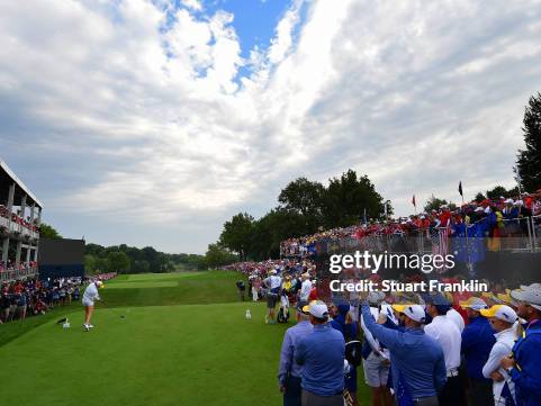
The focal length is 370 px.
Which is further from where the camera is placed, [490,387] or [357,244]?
[357,244]

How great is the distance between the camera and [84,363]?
368 inches

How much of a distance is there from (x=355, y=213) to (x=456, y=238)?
199 ft

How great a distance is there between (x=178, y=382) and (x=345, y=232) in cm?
2472

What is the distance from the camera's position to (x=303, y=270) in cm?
2318

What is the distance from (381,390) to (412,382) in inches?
85.7

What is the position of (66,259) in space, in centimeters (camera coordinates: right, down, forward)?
(-2598, 719, 4552)

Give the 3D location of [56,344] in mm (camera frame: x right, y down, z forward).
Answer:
(-6822, 4526, 11373)

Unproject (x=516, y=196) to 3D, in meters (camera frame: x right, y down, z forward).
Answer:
(8.16, -0.22, 12.53)

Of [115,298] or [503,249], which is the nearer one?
[503,249]

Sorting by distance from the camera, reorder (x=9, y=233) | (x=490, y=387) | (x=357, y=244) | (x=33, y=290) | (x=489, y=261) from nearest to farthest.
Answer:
(x=490, y=387) < (x=489, y=261) < (x=357, y=244) < (x=33, y=290) < (x=9, y=233)

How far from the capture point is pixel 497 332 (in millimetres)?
5061

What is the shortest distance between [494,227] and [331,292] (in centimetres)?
546

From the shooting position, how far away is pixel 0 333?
14.5m

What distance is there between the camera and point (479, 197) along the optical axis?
67905 mm

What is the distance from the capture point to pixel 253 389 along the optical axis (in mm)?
7662

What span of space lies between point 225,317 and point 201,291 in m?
20.8

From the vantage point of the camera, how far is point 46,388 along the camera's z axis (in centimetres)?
764

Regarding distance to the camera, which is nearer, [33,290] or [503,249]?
[503,249]

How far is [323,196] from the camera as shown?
76.0 m

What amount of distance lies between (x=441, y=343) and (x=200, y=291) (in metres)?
32.8

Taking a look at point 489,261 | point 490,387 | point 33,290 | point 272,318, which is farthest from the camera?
point 33,290

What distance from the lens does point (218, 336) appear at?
40.2 ft
